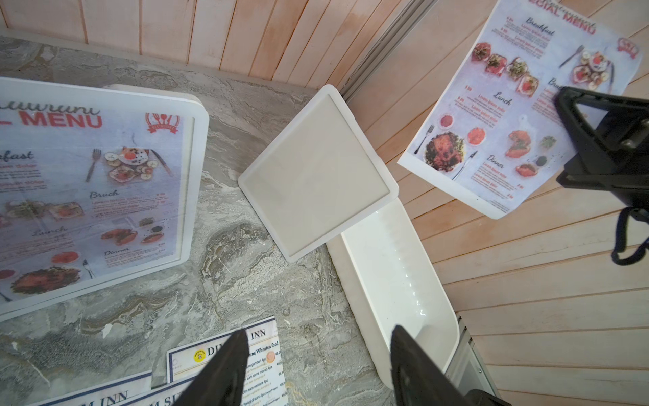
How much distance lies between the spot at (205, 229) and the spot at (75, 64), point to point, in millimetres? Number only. 280
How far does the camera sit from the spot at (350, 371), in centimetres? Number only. 38.7
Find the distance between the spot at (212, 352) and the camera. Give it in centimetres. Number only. 28.6
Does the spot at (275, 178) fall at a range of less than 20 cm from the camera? no
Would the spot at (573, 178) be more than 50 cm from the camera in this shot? no
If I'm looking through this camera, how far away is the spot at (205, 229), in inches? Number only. 13.3
